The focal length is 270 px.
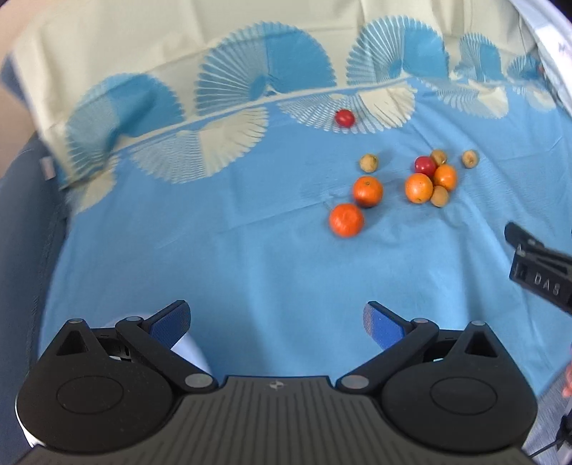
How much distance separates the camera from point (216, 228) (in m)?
0.334

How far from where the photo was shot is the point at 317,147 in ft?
1.244

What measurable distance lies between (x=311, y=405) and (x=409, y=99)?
0.509 m

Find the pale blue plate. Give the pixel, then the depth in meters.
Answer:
[191, 352], 0.233 meters

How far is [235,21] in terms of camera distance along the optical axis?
339mm

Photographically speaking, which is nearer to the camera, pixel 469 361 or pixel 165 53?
pixel 469 361

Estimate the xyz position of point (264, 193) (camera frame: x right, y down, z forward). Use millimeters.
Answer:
(-19, -61, 350)

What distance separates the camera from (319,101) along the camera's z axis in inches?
17.14

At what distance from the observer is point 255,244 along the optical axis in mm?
312

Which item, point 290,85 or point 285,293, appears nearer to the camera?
point 285,293

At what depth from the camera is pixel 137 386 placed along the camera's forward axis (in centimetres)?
5.3

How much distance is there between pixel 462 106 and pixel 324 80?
0.283m

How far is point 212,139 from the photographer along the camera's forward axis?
41.9cm

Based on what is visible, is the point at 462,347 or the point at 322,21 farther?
the point at 322,21

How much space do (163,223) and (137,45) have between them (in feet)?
1.070

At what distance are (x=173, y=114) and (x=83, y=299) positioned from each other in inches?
14.04

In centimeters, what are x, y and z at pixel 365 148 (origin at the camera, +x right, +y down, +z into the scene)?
(12.8, -13.4, 36.1)

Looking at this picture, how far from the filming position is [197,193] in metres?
0.370
